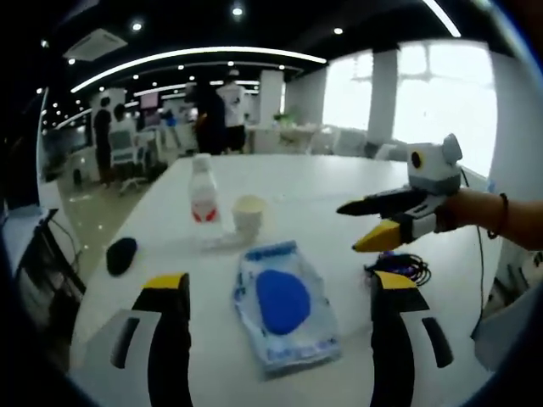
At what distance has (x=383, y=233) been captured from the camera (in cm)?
13.5

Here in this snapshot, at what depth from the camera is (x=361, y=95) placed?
112.74 inches

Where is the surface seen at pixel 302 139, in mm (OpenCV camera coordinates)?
(449, -1131, 3293)

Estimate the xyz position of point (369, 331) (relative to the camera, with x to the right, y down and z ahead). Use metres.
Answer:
(0.127, 0.187, 0.177)

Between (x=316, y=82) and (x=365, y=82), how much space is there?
1925mm

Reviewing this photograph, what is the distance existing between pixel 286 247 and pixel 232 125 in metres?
2.450

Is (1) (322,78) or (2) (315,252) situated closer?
(2) (315,252)

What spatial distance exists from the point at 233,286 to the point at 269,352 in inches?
4.92

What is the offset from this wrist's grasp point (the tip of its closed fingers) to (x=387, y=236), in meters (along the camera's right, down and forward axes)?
(0.097, -0.018, 0.010)

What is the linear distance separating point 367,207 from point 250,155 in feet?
2.857

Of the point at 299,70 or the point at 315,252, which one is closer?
the point at 315,252

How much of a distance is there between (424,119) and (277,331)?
9.379ft

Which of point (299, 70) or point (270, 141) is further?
point (299, 70)

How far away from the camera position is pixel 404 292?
0.212 ft

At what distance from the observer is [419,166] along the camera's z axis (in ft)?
0.576

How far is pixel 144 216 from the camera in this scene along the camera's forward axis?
38.5 cm

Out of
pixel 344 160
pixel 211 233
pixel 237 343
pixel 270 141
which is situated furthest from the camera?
pixel 270 141

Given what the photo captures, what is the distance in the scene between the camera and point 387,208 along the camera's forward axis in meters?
0.229

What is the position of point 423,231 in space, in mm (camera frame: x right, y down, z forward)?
(142, 32, 132)

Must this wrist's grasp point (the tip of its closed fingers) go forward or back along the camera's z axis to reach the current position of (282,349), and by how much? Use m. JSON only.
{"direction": "forward", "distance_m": 0.028}

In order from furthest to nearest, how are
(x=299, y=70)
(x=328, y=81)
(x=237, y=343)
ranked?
1. (x=299, y=70)
2. (x=328, y=81)
3. (x=237, y=343)

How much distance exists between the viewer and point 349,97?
10.522 feet

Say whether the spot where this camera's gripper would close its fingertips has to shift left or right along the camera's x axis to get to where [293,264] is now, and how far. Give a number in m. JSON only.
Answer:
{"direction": "right", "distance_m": 0.028}

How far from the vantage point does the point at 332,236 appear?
386mm

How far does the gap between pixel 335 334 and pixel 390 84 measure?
129.60 inches

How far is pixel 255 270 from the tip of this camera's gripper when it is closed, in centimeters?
16.5

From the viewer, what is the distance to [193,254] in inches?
11.80
